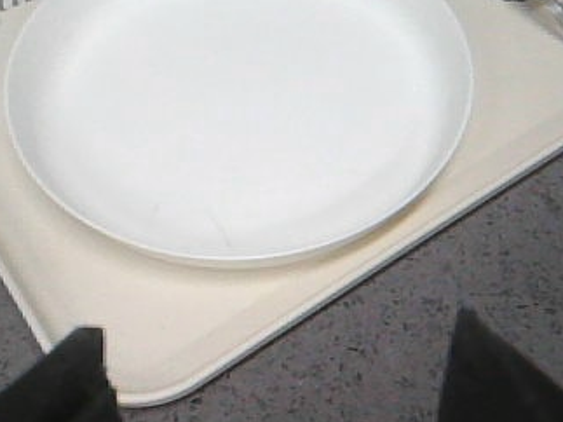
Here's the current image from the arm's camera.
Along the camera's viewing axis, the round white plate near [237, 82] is 35.5 centimeters out.
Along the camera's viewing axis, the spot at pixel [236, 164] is 33.1 centimeters out.
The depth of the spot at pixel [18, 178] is 33.2 centimeters.
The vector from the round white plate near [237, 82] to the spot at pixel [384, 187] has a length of 8.1 centimeters.
